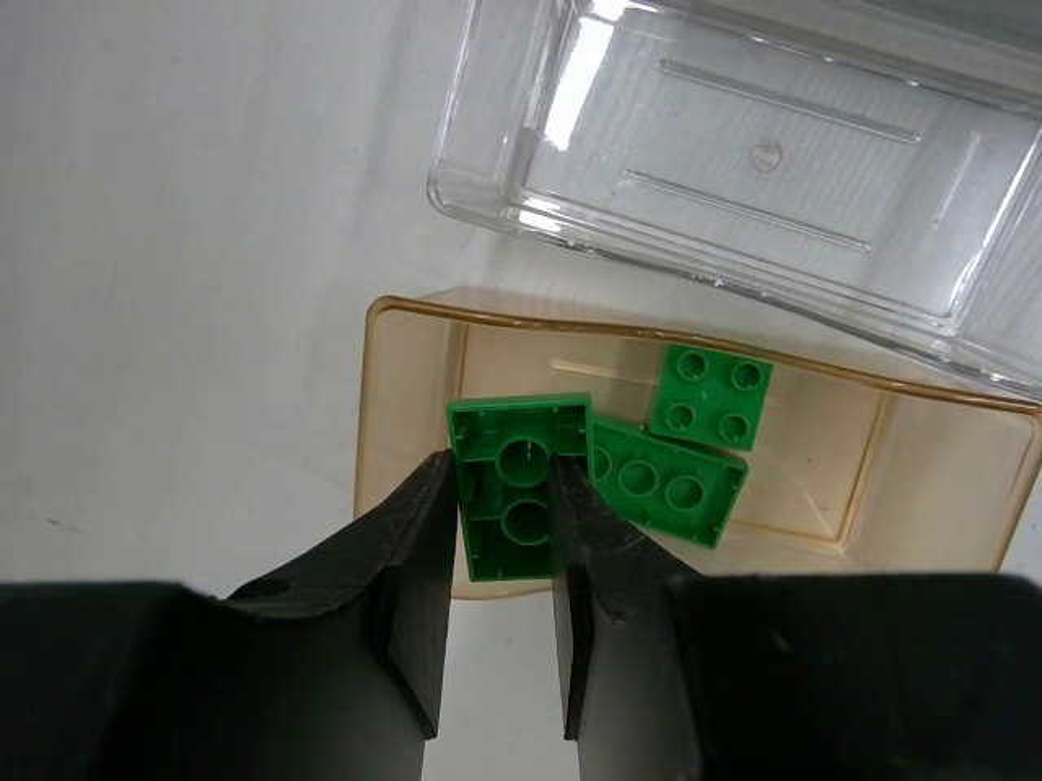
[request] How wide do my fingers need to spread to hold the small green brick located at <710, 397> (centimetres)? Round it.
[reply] about 3 cm
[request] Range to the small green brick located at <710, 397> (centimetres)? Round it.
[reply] about 19 cm
